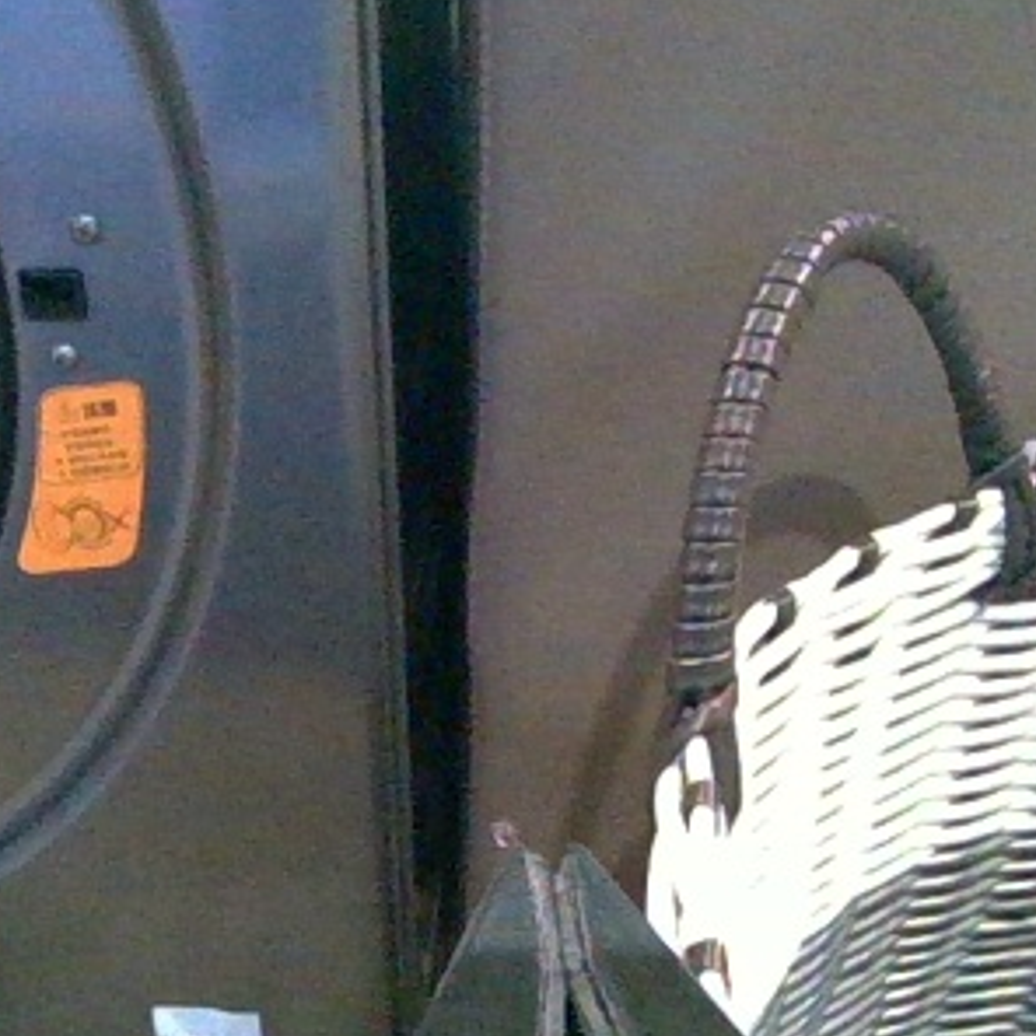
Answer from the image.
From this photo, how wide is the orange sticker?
~3.2 centimeters
